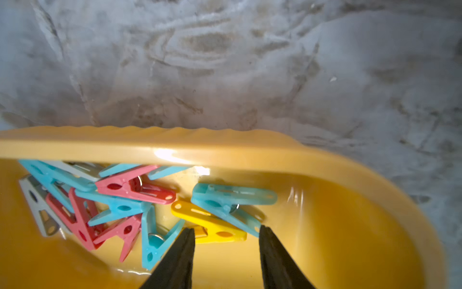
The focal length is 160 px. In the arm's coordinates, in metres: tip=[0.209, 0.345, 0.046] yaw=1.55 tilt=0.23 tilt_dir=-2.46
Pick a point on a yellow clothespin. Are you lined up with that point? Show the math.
Yellow clothespin: pixel (214, 227)
Going straight down, the gripper lands at: (232, 214)
Error right in the image ≈ -0.013 m
Error up in the image ≈ -0.011 m
Image right, in the arm's axes = (cos(yaw), sin(yaw)) = (cos(1.55), sin(1.55)) = (0.021, 1.000)
Image up, in the arm's axes = (-sin(yaw), cos(yaw)) = (-1.000, 0.021)
Move = error right × image right + error up × image up = -0.013 × (0.021, 1.000) + (-0.011) × (-1.000, 0.021) = (0.011, -0.013) m
Goal = tip + move = (0.209, 0.345) + (0.011, -0.013) = (0.220, 0.332) m
Distance to move = √(0.011² + (-0.013)²) = 0.017 m
Lined up (within 0.02 m)? 0.017 < 0.02, so yes
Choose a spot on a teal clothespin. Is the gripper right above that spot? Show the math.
Teal clothespin: pixel (232, 197)
Going straight down, the gripper lands at: (232, 214)
Error right in the image ≈ 0.000 m
Error up in the image ≈ 0.014 m
Image right, in the arm's axes = (cos(yaw), sin(yaw)) = (cos(1.55), sin(1.55)) = (0.021, 1.000)
Image up, in the arm's axes = (-sin(yaw), cos(yaw)) = (-1.000, 0.021)
Move = error right × image right + error up × image up = 0.000 × (0.021, 1.000) + 0.014 × (-1.000, 0.021) = (-0.014, 0.000) m
Goal = tip + move = (0.209, 0.345) + (-0.014, 0.000) = (0.195, 0.345) m
Distance to move = √((-0.014)² + 0.000²) = 0.014 m
Lined up (within 0.02 m)? 0.014 < 0.02, so yes
